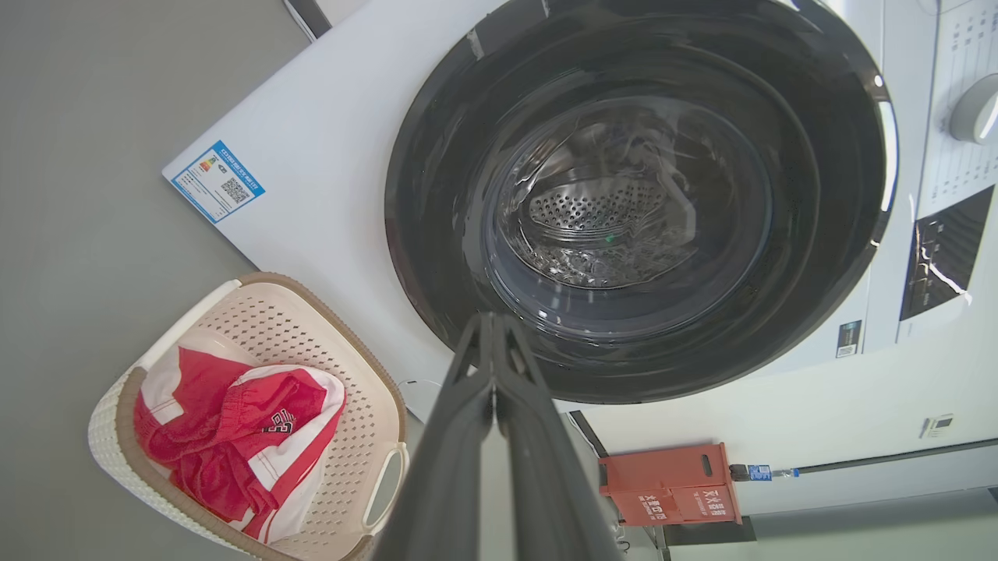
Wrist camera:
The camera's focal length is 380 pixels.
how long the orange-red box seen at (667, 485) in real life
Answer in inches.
About 16.0 inches
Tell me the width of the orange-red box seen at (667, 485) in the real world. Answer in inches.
About 11.0 inches
